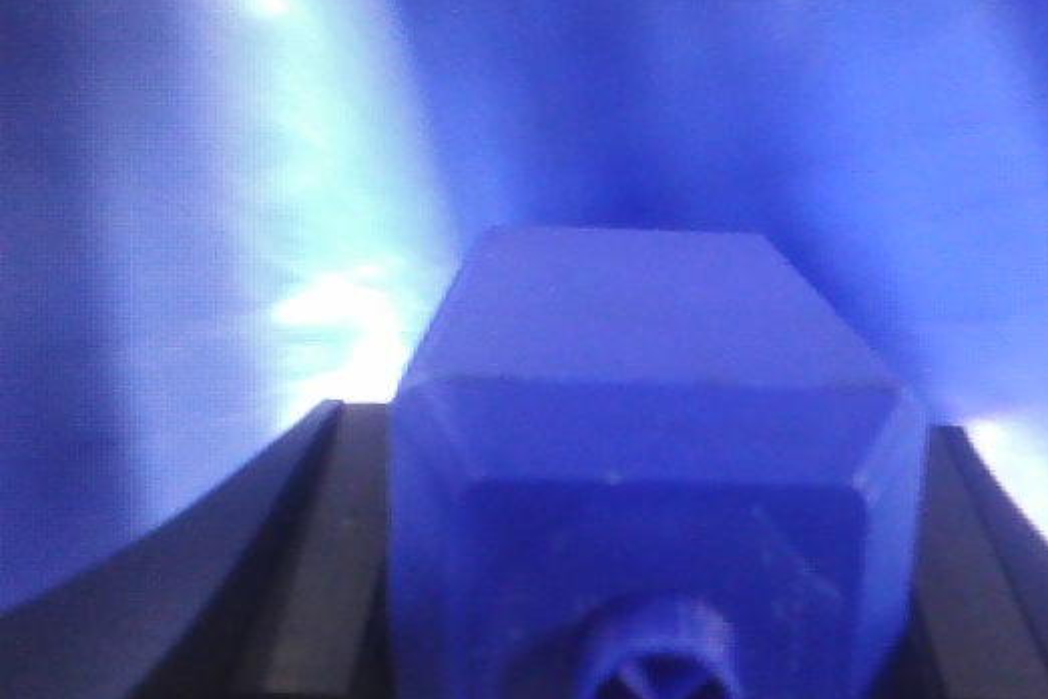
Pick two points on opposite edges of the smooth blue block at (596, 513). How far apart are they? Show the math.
Actual size ≈ 4.1 cm
Edge pixels: (394, 513), (914, 513)
Size in pixels = 914 - 394 = 520 px
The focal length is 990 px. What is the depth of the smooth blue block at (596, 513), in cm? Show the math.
Depth = focal length · actual size / size in pixels = 990 · 4.1 / 520 = 7.8 cm
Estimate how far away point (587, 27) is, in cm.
29.1
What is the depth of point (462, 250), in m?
0.272
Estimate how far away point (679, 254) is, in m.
0.126
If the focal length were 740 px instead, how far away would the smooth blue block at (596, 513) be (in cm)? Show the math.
Depth = focal length · actual size / size in pixels = 740 · 4.1 / 520 = 5.8 cm
